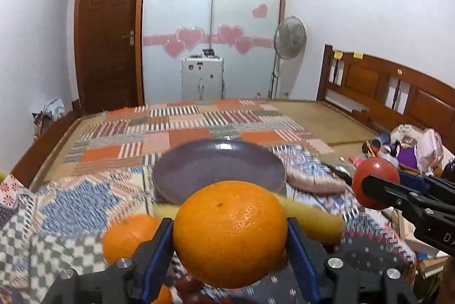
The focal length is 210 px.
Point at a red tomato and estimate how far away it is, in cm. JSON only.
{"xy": [377, 167], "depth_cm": 14.9}
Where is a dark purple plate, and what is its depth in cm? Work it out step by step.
Location: (198, 164)
Edges: (152, 176), (280, 161)
Apparent size = sqrt((280 - 152)^2 + (176 - 161)^2) = 129 px
Physical size: about 19.6 cm
Distance = focal length * physical size / apparent size = 210 * 19.6 / 129 = 31.9 cm
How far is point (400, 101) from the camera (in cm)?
96.0
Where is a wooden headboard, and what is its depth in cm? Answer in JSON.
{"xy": [375, 81], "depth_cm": 108.6}
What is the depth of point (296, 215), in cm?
20.1
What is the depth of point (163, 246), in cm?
9.2
